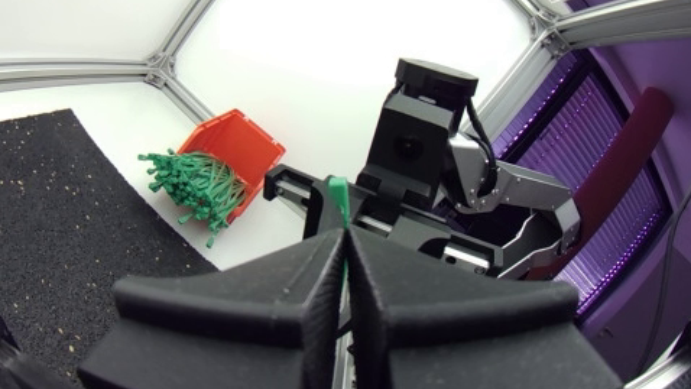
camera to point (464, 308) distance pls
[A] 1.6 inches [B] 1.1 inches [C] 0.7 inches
[A]
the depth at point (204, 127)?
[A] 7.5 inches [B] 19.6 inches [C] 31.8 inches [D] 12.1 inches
[B]
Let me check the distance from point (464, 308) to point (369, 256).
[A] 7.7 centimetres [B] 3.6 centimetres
[B]
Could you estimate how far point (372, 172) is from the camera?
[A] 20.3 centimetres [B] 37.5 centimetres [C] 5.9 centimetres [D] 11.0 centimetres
[A]
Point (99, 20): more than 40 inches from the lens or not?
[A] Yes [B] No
[B]
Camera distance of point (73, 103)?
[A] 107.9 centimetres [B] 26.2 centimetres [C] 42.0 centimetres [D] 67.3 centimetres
[C]
